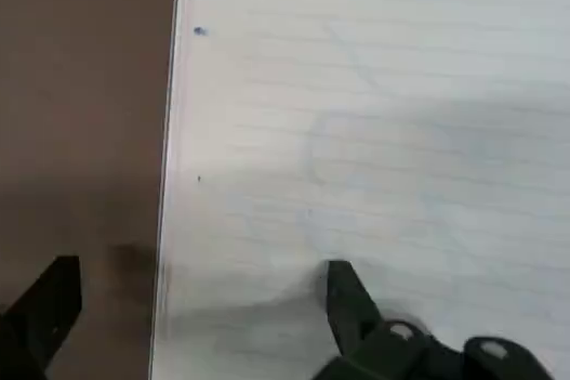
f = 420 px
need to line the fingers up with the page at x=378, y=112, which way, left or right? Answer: right
